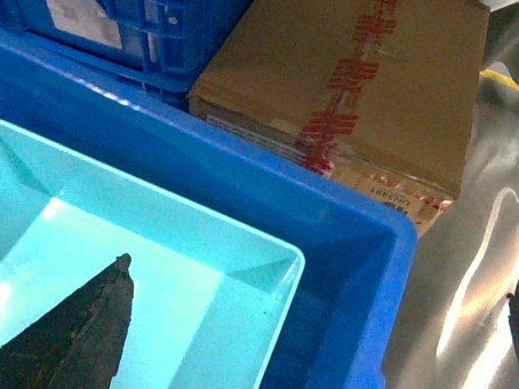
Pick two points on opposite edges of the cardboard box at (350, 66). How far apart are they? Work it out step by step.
Physical span ≈ 36.5 cm
Endpoints: (247, 12), (470, 128)
Span in the image = √((470 - 247)² + (128 - 12)²) = 251 px
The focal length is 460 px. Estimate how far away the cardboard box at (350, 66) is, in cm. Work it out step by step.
Depth = focal length × physical span / span in the image = 460 × 36.5 / 251 = 66.9 cm
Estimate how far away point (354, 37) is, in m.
0.70
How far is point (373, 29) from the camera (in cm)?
71.8
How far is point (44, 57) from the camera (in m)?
0.36
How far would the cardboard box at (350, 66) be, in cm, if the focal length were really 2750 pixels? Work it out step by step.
Depth = focal length × physical span / span in the image = 2750 × 36.5 / 251 = 399.9 cm
